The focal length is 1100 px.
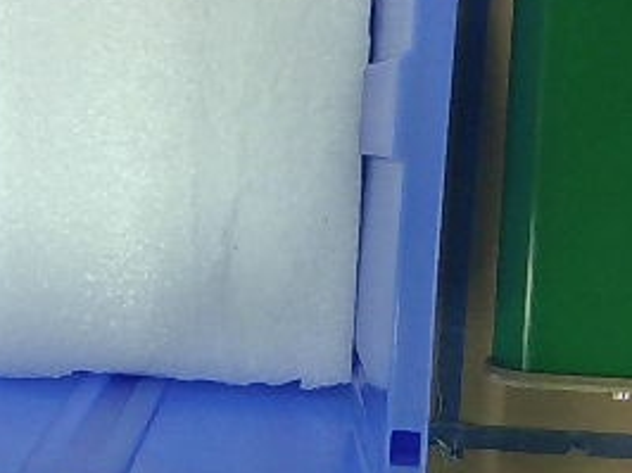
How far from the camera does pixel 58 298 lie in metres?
0.40

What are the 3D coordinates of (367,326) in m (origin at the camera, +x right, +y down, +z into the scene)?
(0.017, 0.030, 0.372)

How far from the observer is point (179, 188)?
15.85 inches

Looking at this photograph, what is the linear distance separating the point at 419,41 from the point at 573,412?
209 mm

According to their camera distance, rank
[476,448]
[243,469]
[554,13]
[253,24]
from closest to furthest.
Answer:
[243,469], [554,13], [253,24], [476,448]

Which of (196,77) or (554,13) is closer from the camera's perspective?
(554,13)

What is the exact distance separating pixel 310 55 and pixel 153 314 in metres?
0.11

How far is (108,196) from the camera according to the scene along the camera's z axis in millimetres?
402

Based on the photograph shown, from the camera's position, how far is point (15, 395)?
15.28 inches

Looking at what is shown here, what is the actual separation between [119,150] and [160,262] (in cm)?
4.4

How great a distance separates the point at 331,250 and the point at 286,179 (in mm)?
31

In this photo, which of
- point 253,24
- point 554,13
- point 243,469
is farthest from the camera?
point 253,24

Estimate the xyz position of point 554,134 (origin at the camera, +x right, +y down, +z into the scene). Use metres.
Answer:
(0.078, -0.034, 0.367)

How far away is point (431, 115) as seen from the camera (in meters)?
0.30

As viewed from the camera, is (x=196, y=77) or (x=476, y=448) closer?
(x=196, y=77)

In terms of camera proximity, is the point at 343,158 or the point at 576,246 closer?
the point at 576,246

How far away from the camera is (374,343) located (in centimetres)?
35.4

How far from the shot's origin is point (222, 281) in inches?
16.00

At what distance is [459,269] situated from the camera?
1.453 feet

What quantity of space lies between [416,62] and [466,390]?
0.19 metres

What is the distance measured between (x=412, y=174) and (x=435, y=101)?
0.069 feet

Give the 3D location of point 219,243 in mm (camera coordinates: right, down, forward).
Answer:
(-36, 3, 405)

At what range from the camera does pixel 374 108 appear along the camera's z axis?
369 mm
